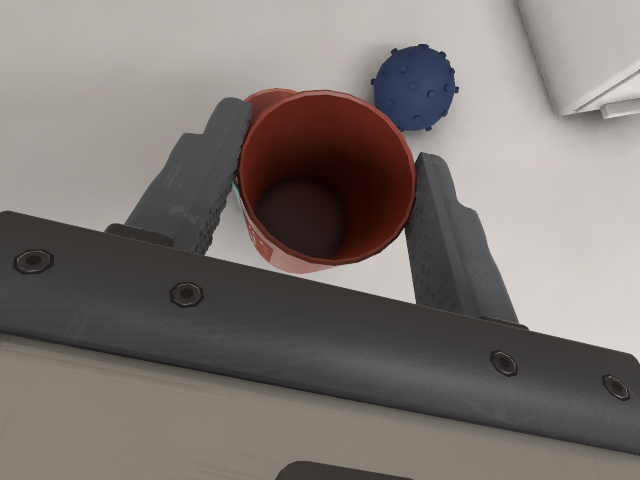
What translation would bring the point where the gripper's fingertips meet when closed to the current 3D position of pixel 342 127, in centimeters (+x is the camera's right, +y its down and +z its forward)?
(0.5, -1.1, 0.9)

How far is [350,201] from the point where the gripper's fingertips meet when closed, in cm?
4.9

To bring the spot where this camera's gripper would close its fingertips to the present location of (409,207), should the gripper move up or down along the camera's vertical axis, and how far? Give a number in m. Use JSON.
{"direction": "down", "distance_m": 0.021}

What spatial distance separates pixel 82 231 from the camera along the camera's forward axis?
6.3 centimetres

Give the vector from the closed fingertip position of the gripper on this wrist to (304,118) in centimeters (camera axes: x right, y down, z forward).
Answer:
(-1.0, -1.3, 0.3)

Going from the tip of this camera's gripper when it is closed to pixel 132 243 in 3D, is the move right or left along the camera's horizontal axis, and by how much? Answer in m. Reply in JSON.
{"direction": "left", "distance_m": 0.033}

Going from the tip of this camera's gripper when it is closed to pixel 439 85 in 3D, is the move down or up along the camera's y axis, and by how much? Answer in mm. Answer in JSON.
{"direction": "up", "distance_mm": 88}

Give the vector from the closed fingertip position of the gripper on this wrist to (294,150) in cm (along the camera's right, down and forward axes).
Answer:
(-1.5, -0.6, 2.7)

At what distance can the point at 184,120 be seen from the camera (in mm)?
341

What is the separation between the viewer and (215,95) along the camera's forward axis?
0.35m

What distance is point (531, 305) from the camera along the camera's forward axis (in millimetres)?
368

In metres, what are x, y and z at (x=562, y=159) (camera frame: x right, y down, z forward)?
(0.234, -0.078, 0.403)

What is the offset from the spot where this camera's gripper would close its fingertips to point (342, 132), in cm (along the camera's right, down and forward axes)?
(0.5, -1.0, 1.2)

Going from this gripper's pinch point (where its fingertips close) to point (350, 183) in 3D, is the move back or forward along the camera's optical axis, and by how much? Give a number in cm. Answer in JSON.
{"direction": "forward", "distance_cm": 3.8}

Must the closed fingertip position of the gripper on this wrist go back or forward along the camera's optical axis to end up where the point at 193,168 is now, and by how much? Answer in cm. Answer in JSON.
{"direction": "back", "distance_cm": 4.7}

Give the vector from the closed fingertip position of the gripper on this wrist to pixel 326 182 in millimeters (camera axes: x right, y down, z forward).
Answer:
(-1, 4, 53)

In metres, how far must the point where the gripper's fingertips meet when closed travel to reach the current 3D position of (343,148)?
0.02

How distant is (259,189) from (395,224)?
0.239ft

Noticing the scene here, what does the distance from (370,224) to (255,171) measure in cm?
5.1

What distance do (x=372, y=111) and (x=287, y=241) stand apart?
0.254 feet
